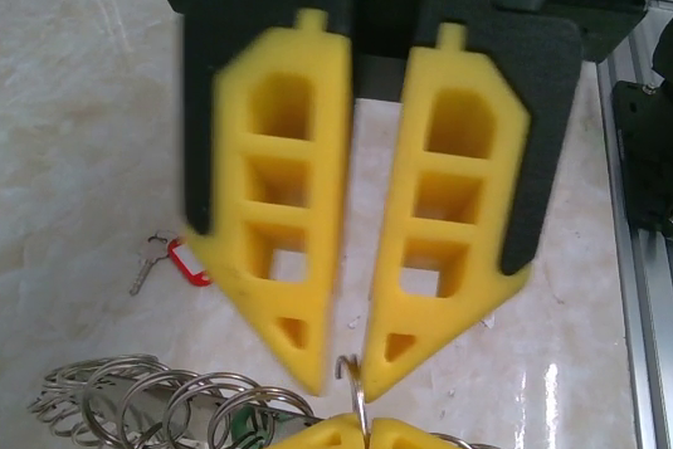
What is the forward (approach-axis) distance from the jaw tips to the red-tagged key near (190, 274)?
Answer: Along the gripper's pointing direction, the red-tagged key near (190, 274) lies ahead of the fingertips by 24.8 cm.
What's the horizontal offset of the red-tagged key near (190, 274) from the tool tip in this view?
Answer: The lateral move that lines the hand up with the red-tagged key near (190, 274) is 12.9 cm to the left.
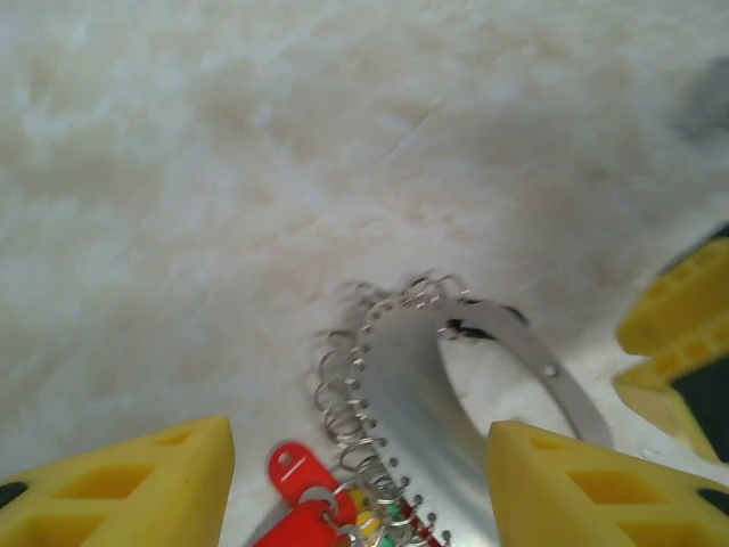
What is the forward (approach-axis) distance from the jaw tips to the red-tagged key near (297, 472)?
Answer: Along the gripper's pointing direction, the red-tagged key near (297, 472) lies ahead of the fingertips by 7.5 cm.
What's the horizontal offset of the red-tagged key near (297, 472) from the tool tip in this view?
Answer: The lateral move that lines the hand up with the red-tagged key near (297, 472) is 2.8 cm to the left.
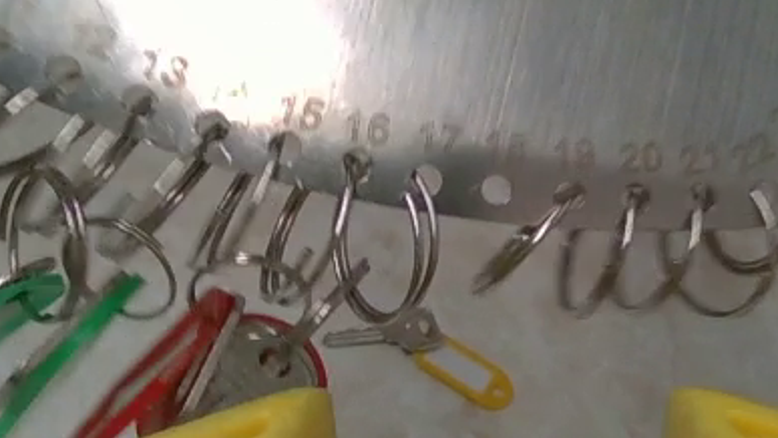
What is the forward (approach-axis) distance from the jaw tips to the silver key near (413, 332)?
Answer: Along the gripper's pointing direction, the silver key near (413, 332) lies ahead of the fingertips by 21.2 cm.
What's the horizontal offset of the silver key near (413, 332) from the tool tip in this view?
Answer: The lateral move that lines the hand up with the silver key near (413, 332) is 3.7 cm to the left.
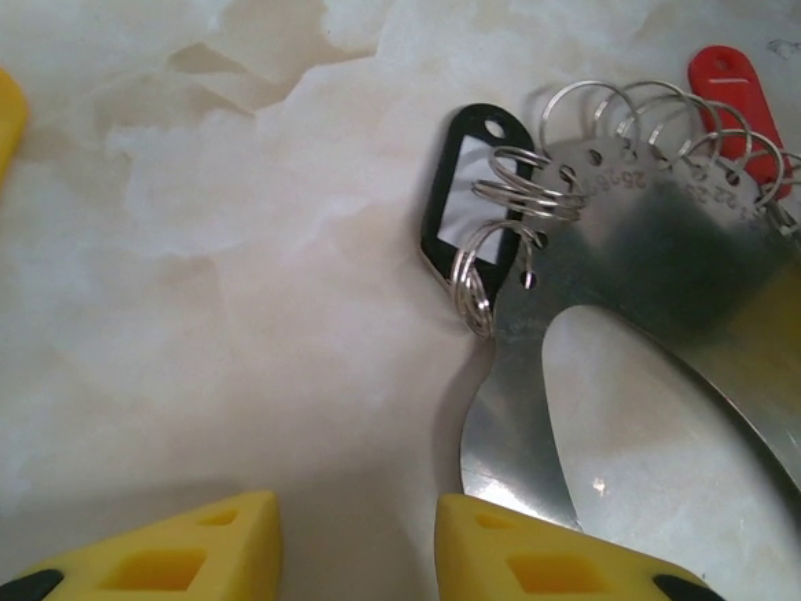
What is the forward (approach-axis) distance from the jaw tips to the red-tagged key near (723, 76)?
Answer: Along the gripper's pointing direction, the red-tagged key near (723, 76) lies ahead of the fingertips by 9.7 cm.
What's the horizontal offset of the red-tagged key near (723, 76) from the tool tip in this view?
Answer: The lateral move that lines the hand up with the red-tagged key near (723, 76) is 10.3 cm to the right.
